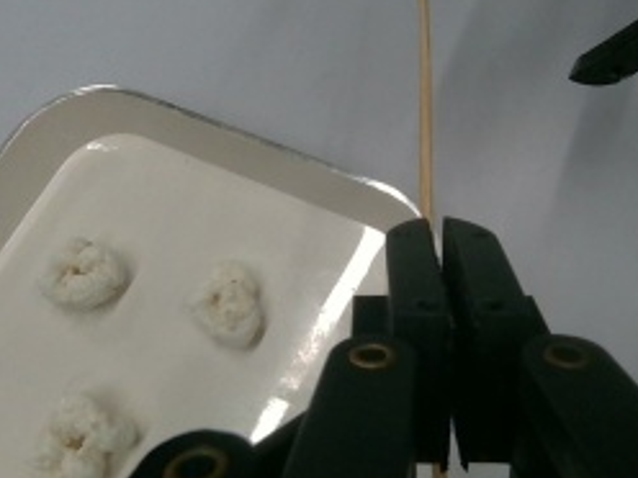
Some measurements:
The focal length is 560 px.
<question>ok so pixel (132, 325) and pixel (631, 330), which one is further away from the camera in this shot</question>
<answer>pixel (132, 325)</answer>
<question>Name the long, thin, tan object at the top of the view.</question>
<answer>A thin wooden stick</answer>
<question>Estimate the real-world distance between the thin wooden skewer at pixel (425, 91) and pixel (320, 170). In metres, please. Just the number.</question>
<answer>0.053</answer>
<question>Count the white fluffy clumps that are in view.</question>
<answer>There are three white fluffy clumps in view.</answer>
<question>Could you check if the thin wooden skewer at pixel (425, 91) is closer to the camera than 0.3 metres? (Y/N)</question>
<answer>Y</answer>
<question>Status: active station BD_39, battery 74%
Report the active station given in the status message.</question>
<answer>The active station is BD_39.</answer>
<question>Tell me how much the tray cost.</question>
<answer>I can't tell what the tray cost from a photo.</answer>
